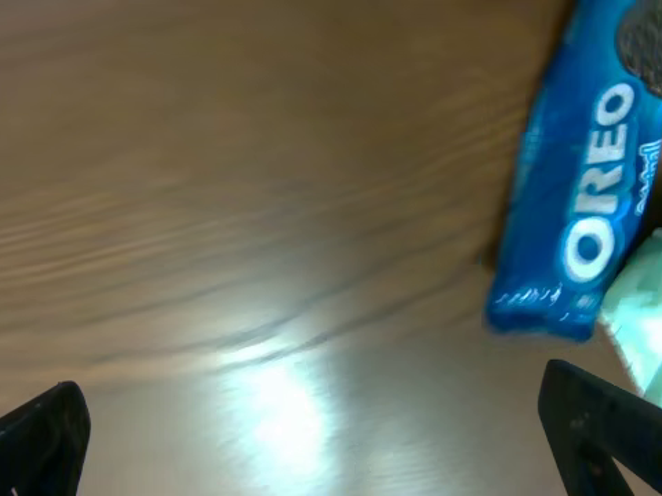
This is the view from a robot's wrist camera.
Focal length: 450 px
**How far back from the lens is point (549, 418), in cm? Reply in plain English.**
In this image, the depth of point (549, 418) is roughly 9.5 centimeters.

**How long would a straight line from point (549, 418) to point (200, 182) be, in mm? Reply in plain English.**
The actual distance between point (549, 418) and point (200, 182) is close to 194 millimeters.

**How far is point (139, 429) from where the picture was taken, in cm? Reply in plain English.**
From where the picture was taken, point (139, 429) is about 27.3 centimeters away.

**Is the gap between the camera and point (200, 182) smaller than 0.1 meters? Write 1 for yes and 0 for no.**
0

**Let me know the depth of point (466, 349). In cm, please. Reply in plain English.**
The z-distance from the camera to point (466, 349) is 25.3 centimeters.

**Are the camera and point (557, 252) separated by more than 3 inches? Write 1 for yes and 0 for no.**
1

